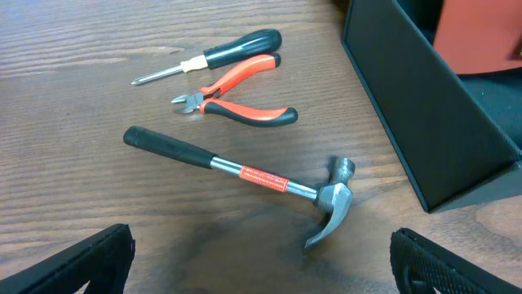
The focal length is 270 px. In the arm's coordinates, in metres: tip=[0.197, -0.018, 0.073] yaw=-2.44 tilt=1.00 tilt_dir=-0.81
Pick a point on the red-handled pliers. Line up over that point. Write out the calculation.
Red-handled pliers: pixel (256, 118)
Spot straight below the gripper: (271, 268)
Gap right in the image ≈ -0.011 m
Gap up in the image ≈ 0.110 m
Image right, in the arm's axes = (cos(yaw), sin(yaw)) = (cos(-2.44), sin(-2.44)) = (-0.764, -0.645)
Image up, in the arm's axes = (-sin(yaw), cos(yaw)) = (0.645, -0.764)
Move = gap right · image right + gap up · image up = -0.011 · (-0.764, -0.645) + 0.110 · (0.645, -0.764) = (0.079, -0.077) m
New position = tip + move = (0.197, -0.018) + (0.079, -0.077) = (0.276, -0.095) m
Length of the move = √(0.079² + (-0.077)²) = 0.110 m
Lined up already (within 0.02 m)? 0.110 ≥ 0.02, so no
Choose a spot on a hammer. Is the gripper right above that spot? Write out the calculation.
Hammer: pixel (330, 198)
Spot straight below the gripper: (271, 268)
Gap right in the image ≈ 0.039 m
Gap up in the image ≈ 0.040 m
Image right, in the arm's axes = (cos(yaw), sin(yaw)) = (cos(-2.44), sin(-2.44)) = (-0.764, -0.645)
Image up, in the arm's axes = (-sin(yaw), cos(yaw)) = (0.645, -0.764)
Move = gap right · image right + gap up · image up = 0.039 · (-0.764, -0.645) + 0.040 · (0.645, -0.764) = (-0.004, -0.056) m
New position = tip + move = (0.197, -0.018) + (-0.004, -0.056) = (0.193, -0.074) m
Length of the move = √((-0.004)² + (-0.056)²) = 0.056 m
Lined up (within 0.02 m)? 0.056 ≥ 0.02, so no
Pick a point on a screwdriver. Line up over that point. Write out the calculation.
Screwdriver: pixel (259, 42)
Spot straight below the gripper: (271, 268)
Gap right in the image ≈ -0.009 m
Gap up in the image ≈ 0.195 m
Image right, in the arm's axes = (cos(yaw), sin(yaw)) = (cos(-2.44), sin(-2.44)) = (-0.764, -0.645)
Image up, in the arm's axes = (-sin(yaw), cos(yaw)) = (0.645, -0.764)
Move = gap right · image right + gap up · image up = -0.009 · (-0.764, -0.645) + 0.195 · (0.645, -0.764) = (0.133, -0.143) m
New position = tip + move = (0.197, -0.018) + (0.133, -0.143) = (0.330, -0.161) m
Length of the move = √(0.133² + (-0.143)²) = 0.195 m
Lined up already (within 0.02 m)? 0.195 ≥ 0.02, so no
